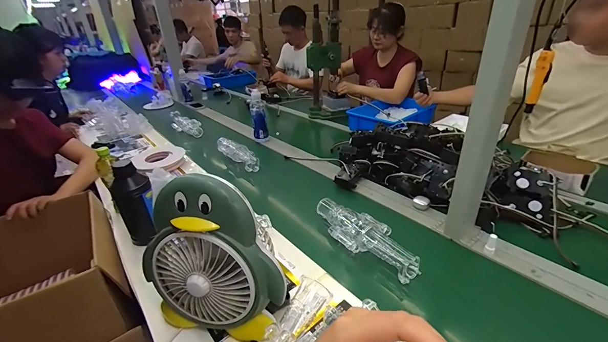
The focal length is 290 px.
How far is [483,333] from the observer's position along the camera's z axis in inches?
29.10

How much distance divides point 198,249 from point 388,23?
145.9cm

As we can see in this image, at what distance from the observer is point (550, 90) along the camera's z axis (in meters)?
1.212

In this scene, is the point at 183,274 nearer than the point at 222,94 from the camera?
Yes

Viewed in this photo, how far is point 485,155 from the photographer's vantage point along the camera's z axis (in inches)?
24.09

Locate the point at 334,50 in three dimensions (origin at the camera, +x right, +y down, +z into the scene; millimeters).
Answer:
(154, -605, 1453)

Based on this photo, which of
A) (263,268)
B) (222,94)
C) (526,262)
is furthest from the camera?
(222,94)

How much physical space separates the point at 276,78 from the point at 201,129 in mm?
895

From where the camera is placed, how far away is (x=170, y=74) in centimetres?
226.5

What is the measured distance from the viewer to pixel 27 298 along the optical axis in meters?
0.567

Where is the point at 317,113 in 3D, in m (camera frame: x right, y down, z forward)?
(0.075, -0.315, 1.588)

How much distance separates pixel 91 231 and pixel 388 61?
1598 mm

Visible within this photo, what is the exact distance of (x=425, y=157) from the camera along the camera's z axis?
889 millimetres

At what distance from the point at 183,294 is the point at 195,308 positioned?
0.033 metres

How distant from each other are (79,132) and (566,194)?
6.855 ft

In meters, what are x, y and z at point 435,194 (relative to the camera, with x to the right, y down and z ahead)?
(0.373, 0.066, 0.820)

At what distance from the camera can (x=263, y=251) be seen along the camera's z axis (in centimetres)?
46.7

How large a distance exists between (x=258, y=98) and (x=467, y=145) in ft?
2.883

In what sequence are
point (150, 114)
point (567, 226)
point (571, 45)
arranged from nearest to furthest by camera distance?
point (567, 226) → point (571, 45) → point (150, 114)

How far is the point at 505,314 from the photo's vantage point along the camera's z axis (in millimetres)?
722

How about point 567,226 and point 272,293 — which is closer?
point 272,293

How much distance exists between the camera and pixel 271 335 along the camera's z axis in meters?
0.472
